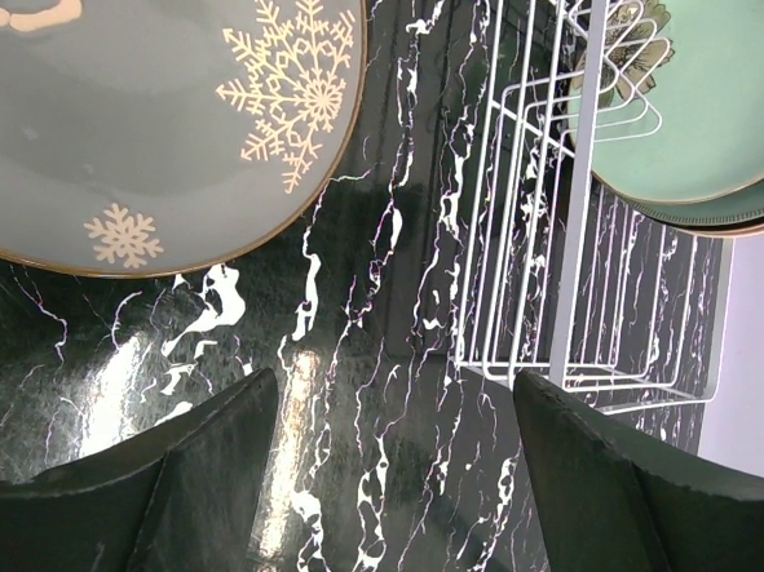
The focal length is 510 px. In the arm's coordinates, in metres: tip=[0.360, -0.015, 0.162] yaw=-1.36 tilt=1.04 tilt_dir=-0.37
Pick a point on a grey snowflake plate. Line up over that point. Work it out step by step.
Grey snowflake plate: at (168, 132)
Going straight down, the gripper lands at: (198, 336)
Offset right in the picture ~ -0.029 m
Offset up in the picture ~ 0.088 m
Picture right, in the arm's axes = (cos(yaw), sin(yaw)) = (cos(-1.36), sin(-1.36)) = (0.209, -0.978)
Picture up, in the arm's axes = (-sin(yaw), cos(yaw)) = (0.978, 0.209)
Move = offset right * picture right + offset up * picture up = -0.029 * (0.209, -0.978) + 0.088 * (0.978, 0.209) = (0.080, 0.047) m
Target = tip + move = (0.360, -0.015) + (0.080, 0.047) = (0.440, 0.032) m
Length of the move = sqrt(0.080**2 + 0.047**2) = 0.093 m
Lined up before the move (within 0.02 m)? 0.093 >= 0.02, so no
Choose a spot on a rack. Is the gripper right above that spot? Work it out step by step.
Rack: at (511, 313)
Going straight down, the gripper lands at: (198, 336)
Offset right in the picture ~ 0.273 m
Offset up in the picture ~ 0.004 m
Picture right, in the arm's axes = (cos(yaw), sin(yaw)) = (cos(-1.36), sin(-1.36)) = (0.209, -0.978)
Picture up, in the arm's axes = (-sin(yaw), cos(yaw)) = (0.978, 0.209)
Move = offset right * picture right + offset up * picture up = 0.273 * (0.209, -0.978) + 0.004 * (0.978, 0.209) = (0.061, -0.266) m
Target = tip + move = (0.360, -0.015) + (0.061, -0.266) = (0.421, -0.281) m
Length of the move = sqrt(0.061**2 + (-0.266)**2) = 0.273 m
Lined up (within 0.02 m)? 0.273 >= 0.02, so no
